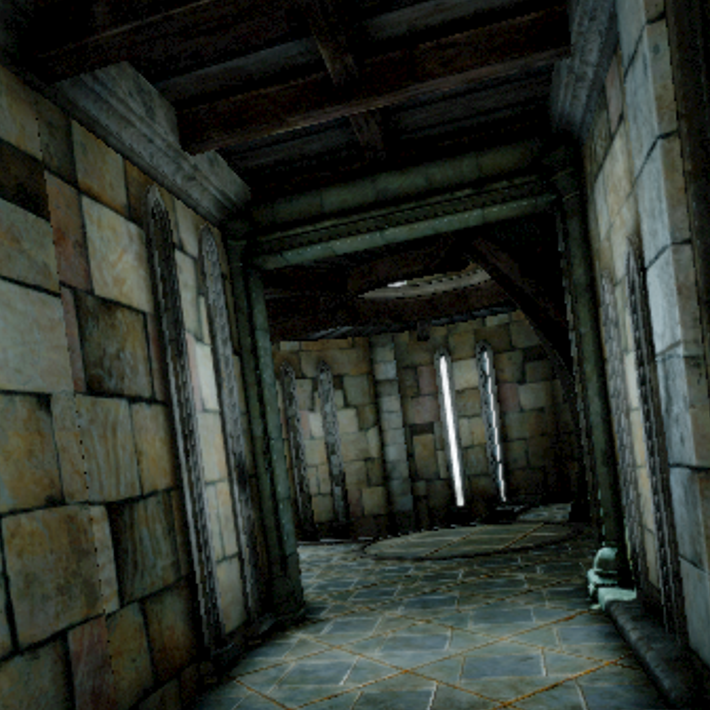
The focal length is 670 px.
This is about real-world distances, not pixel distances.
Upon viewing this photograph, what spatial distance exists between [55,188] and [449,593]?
17.0 feet

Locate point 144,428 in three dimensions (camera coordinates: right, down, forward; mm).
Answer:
(-1427, 512, 4442)

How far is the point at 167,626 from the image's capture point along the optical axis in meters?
4.19

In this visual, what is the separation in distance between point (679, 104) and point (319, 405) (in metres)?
12.1

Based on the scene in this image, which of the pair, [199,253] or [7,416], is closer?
[7,416]

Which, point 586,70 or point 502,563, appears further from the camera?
point 502,563

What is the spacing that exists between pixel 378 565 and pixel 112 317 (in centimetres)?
592

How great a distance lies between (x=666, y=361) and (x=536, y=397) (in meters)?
11.7

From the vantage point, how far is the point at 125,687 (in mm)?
3582

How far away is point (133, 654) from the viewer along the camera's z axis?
3.74 metres

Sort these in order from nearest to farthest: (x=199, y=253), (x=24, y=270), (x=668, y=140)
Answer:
(x=668, y=140) < (x=24, y=270) < (x=199, y=253)

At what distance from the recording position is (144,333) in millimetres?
4718

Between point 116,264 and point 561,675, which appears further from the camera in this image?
point 116,264

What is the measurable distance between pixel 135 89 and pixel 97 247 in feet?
4.19

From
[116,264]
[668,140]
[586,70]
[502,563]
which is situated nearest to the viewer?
[668,140]

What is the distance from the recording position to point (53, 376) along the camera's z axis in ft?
11.8

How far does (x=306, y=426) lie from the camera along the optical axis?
1445 centimetres

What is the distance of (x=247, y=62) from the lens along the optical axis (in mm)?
5167

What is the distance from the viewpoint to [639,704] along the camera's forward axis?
351 cm

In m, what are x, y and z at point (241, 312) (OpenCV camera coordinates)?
(-1.12, -0.36, 6.67)

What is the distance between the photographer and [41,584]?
3104 millimetres

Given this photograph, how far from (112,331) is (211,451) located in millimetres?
1542

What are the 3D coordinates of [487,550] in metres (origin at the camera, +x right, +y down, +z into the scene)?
(1.83, 2.76, 9.17)
